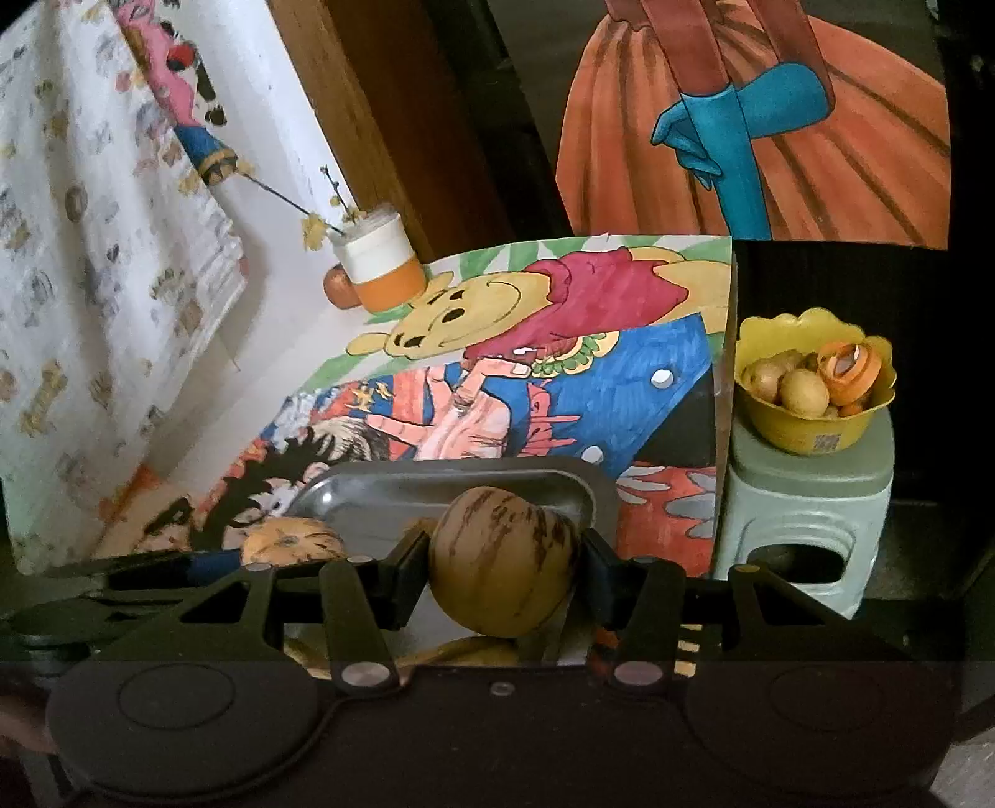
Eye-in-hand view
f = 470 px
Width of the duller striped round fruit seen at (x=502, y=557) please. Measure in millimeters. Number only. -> 40
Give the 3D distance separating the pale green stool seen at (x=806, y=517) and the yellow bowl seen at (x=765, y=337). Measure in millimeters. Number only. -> 232
